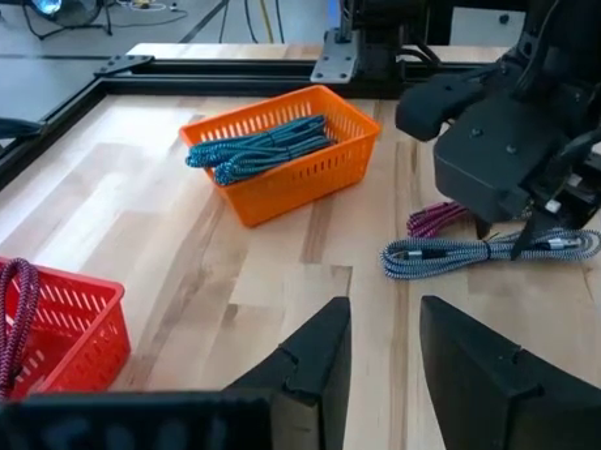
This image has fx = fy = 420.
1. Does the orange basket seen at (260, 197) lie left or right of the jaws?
left
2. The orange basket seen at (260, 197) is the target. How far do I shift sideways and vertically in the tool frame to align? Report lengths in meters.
left by 0.082 m and down by 0.031 m
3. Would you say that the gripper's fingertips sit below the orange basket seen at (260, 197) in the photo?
yes
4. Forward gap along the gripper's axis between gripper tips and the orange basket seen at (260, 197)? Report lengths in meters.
0.239 m
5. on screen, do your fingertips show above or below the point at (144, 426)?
above
